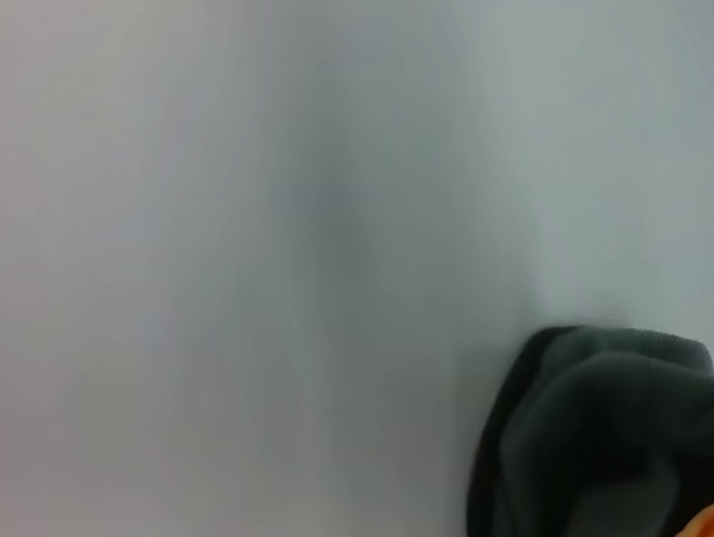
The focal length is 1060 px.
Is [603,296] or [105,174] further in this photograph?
[603,296]

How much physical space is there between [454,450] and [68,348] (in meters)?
0.15

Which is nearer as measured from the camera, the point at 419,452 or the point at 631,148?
the point at 419,452

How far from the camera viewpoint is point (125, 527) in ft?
0.96

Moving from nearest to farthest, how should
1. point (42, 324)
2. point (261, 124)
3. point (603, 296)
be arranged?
point (42, 324) < point (261, 124) < point (603, 296)

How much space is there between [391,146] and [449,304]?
0.06 meters

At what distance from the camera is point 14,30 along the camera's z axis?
0.963 feet

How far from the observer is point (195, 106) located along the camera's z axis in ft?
1.08

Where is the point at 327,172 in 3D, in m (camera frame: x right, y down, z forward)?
(-0.010, -0.033, 0.363)

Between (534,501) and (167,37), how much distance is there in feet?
0.70

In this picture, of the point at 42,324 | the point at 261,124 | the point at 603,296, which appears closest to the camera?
the point at 42,324

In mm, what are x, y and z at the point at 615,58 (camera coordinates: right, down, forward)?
(126, -102, 518)

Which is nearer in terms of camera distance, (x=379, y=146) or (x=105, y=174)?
(x=105, y=174)

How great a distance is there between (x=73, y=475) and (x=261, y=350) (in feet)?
0.23

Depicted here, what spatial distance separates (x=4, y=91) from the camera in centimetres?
28.9

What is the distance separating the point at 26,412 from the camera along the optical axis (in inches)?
11.06

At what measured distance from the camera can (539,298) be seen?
0.44 m

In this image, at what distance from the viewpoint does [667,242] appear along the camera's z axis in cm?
52.1

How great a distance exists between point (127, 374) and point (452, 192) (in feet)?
0.53

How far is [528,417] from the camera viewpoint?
0.41 m

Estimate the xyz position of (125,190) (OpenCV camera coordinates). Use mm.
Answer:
(-66, -22, 309)

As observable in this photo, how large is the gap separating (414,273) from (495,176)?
0.232 feet

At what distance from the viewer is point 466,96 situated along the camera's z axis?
0.43m
